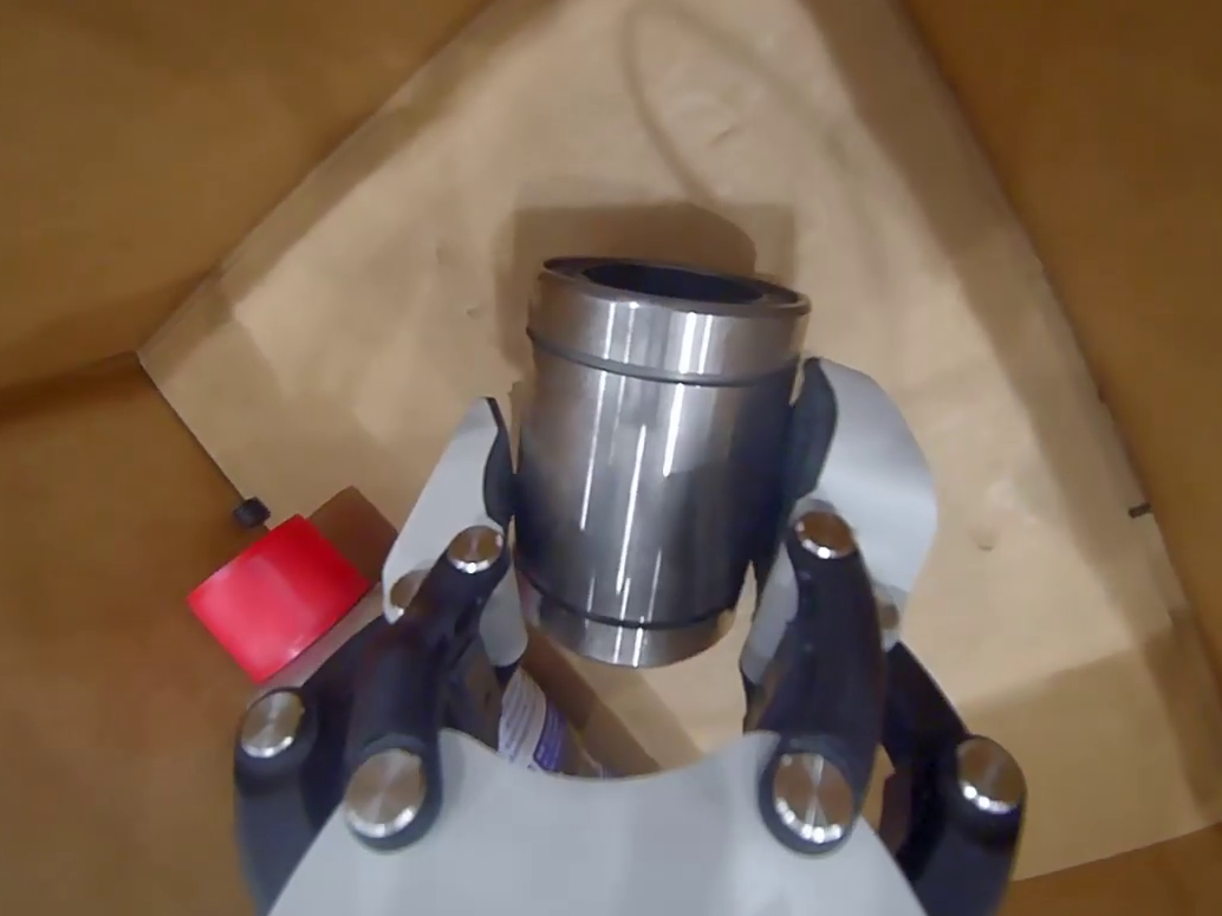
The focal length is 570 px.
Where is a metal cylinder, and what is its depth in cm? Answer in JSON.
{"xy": [651, 437], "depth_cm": 8.7}
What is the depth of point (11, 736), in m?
0.10
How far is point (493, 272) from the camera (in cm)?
13.5
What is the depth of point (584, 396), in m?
0.09
